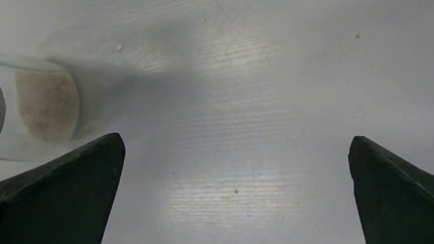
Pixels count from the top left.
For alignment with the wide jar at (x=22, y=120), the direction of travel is left.
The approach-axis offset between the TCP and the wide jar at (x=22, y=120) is 104 millimetres.
